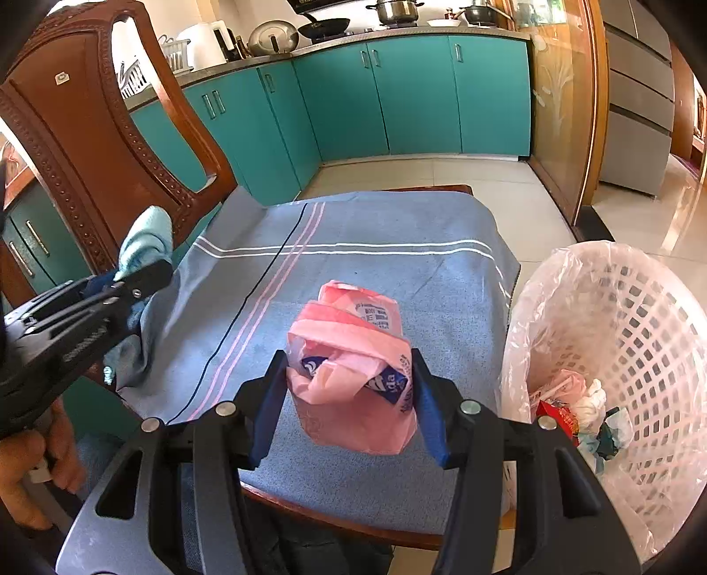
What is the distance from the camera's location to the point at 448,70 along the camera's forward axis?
3.212ft

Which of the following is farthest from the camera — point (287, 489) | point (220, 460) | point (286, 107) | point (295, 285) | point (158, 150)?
point (286, 107)

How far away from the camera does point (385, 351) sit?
0.103m

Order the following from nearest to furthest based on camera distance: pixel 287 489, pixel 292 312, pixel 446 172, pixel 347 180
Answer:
pixel 287 489 → pixel 292 312 → pixel 446 172 → pixel 347 180

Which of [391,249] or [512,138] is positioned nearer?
[391,249]

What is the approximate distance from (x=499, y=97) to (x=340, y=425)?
1.593 m

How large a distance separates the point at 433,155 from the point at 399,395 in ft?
5.231

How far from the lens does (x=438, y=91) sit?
1.089 metres

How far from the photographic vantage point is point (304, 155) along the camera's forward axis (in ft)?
4.455

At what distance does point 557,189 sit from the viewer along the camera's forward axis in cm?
91.9

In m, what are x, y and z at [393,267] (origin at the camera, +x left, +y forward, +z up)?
(-0.044, 0.277, 0.020)

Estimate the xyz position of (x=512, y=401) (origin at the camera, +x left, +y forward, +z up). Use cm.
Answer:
(-8.8, 11.9, -6.2)

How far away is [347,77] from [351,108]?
19.1 centimetres

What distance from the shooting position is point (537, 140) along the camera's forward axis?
3.474ft

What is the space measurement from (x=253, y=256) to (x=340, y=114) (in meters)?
1.337

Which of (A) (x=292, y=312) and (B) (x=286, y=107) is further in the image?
(B) (x=286, y=107)

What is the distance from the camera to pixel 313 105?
1294 mm

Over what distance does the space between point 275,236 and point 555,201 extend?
1258 mm

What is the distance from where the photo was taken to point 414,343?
212mm

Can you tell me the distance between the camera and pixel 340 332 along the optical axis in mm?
108

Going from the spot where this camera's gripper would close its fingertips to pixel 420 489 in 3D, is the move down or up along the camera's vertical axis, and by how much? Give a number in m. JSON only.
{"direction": "down", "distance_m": 0.091}

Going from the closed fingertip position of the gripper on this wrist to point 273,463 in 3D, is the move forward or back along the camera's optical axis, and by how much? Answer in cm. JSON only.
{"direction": "forward", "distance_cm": 3.5}

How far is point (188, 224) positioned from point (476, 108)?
4.774ft

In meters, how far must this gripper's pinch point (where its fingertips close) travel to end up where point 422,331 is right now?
0.105

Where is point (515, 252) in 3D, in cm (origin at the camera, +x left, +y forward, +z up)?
(-58.2, 83.0, 12.4)

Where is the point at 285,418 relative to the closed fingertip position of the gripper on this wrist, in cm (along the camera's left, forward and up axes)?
(5.2, 6.2, -6.6)

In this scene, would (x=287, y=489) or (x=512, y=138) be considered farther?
(x=512, y=138)
